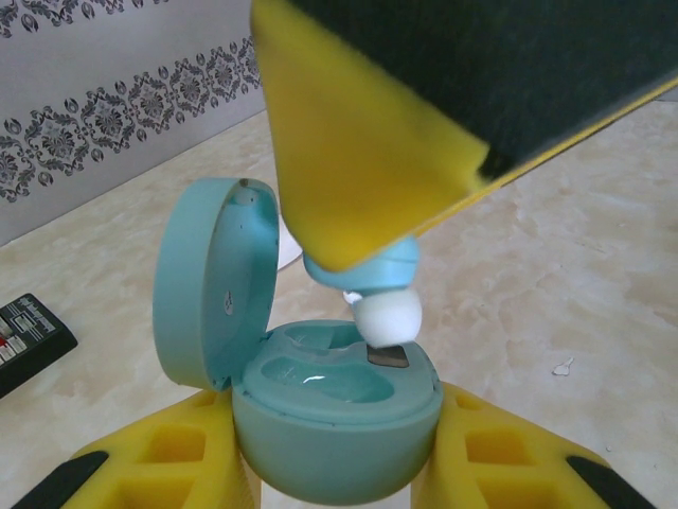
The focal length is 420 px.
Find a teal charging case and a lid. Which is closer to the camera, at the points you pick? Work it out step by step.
Teal charging case: pixel (335, 416), depth ≈ 6.2 cm
Lid: pixel (238, 269), depth ≈ 9.0 cm
Comparison: 6.2 < 9.0
Closer: teal charging case
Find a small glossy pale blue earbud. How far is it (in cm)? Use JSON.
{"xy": [387, 313], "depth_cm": 7.1}
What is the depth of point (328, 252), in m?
0.07
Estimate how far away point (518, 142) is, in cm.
3.8
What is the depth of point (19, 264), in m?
0.38
